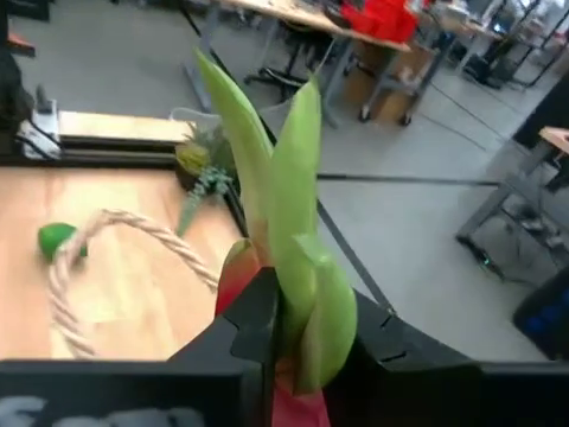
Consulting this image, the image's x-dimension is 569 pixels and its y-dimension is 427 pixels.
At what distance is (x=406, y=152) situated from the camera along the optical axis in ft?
10.759

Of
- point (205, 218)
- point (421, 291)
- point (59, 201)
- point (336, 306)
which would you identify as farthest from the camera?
point (421, 291)

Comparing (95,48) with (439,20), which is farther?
(439,20)

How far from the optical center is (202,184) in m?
0.644

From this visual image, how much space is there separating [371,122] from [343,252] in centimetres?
181.9

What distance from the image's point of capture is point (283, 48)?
3.417m

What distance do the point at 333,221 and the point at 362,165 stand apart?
793 mm

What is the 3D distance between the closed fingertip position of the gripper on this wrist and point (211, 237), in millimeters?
532

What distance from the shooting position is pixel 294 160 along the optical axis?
0.306ft

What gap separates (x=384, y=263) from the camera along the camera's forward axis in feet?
6.881

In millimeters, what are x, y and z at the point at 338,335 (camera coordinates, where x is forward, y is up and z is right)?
(76, -24, 10)

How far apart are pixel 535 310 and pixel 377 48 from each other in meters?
2.154

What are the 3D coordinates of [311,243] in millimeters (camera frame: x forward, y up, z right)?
(89, -7, 6)

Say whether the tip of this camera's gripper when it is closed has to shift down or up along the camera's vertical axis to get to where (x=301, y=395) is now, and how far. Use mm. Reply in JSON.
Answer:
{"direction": "down", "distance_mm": 24}

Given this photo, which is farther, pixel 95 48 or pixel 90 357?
pixel 95 48

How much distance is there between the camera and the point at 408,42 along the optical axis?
9.322ft

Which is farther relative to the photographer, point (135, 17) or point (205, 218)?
point (135, 17)

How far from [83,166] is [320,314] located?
2.158 feet

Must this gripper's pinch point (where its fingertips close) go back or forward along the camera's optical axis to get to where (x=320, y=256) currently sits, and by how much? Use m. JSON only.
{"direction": "back", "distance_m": 0.024}

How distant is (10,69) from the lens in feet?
1.634

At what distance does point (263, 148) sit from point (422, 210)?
2.718 metres

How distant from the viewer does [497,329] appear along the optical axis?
204.6cm

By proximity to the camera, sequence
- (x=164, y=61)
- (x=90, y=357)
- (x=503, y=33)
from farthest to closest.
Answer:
(x=503, y=33) → (x=164, y=61) → (x=90, y=357)

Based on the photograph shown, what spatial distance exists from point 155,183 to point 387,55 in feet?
9.399

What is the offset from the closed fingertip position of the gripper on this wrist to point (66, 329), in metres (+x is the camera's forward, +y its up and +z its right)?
(0.094, -0.046, -0.123)

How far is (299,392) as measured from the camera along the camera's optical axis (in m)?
0.091

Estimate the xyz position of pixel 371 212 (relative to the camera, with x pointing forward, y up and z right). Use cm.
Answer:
(242.8, 0.3, 53.4)
